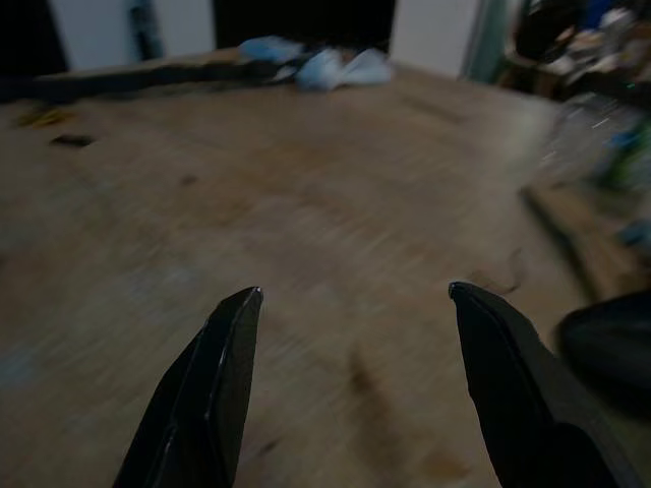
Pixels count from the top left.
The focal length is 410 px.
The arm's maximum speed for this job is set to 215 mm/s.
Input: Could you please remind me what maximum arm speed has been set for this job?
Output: The maximum arm speed for this job is 215 mm/s.
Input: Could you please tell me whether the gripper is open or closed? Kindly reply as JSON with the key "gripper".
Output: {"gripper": "open"}
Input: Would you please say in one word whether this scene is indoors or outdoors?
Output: Indoors
Input: Is the spot located at (x=341, y=69) less than 30 cm from the camera? Write 1 for yes and 0 for no.
Output: 0
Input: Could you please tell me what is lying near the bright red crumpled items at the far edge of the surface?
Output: The crumpled items at the far edge are actually light blue, not bright red, and a dark strip lies beside them.
